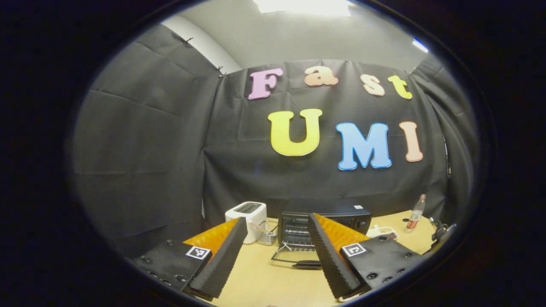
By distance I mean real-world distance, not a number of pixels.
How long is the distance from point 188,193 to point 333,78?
1430 mm

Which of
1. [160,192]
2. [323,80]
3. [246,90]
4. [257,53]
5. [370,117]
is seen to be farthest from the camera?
[257,53]

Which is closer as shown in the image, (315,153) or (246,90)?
(315,153)

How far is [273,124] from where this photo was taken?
88.1 cm

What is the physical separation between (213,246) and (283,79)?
48.10 inches

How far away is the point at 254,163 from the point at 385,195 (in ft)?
2.870

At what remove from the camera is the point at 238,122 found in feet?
3.227

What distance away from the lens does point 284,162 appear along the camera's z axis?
812 millimetres

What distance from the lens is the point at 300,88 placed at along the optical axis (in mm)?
907

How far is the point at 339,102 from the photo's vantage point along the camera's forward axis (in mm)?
789

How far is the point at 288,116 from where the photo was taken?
34.24 inches

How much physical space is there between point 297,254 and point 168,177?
817 millimetres

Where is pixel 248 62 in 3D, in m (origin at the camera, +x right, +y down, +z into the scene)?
(-0.556, -2.311, 2.309)

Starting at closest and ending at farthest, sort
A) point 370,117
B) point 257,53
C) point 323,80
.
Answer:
point 370,117
point 323,80
point 257,53

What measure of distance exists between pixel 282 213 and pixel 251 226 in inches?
5.95

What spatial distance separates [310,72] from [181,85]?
1047 mm

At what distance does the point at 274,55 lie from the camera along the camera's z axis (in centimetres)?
203.2

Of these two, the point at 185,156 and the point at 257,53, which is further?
the point at 257,53

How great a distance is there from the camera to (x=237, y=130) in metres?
0.962

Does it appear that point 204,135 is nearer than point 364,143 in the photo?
No

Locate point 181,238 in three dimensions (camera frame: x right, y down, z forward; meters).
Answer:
(-0.594, 0.610, 0.575)

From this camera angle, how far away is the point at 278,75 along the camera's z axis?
3.305ft

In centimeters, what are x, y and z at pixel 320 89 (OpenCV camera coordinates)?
(35.2, -55.4, 85.4)
